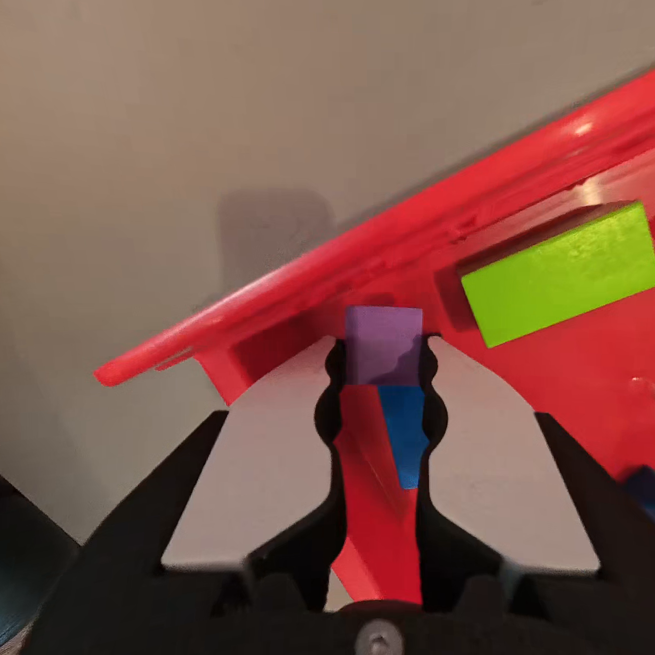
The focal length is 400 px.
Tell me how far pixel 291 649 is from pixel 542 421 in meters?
0.068

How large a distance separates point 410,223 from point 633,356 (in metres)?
0.147

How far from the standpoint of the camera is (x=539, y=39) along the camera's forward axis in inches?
5.59

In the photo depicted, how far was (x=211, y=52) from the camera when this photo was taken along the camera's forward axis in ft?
0.570

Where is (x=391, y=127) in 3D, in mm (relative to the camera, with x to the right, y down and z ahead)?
(27, -76, 162)

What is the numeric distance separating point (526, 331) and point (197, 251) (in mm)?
148

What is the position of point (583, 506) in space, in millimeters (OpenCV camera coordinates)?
(46, 33, 62)

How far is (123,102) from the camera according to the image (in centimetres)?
18.8

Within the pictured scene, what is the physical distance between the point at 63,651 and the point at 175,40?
195 millimetres

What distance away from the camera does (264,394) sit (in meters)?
0.101

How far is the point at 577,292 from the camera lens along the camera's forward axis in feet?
0.419

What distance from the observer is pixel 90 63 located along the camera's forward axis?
0.614ft

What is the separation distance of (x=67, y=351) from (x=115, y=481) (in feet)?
0.269

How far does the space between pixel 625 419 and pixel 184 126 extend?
0.756ft

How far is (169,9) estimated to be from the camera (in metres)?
0.174

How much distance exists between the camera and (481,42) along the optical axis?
0.147 meters

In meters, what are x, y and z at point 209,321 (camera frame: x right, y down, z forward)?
(-0.023, 0.000, 0.085)

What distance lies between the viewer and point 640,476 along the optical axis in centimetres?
16.1
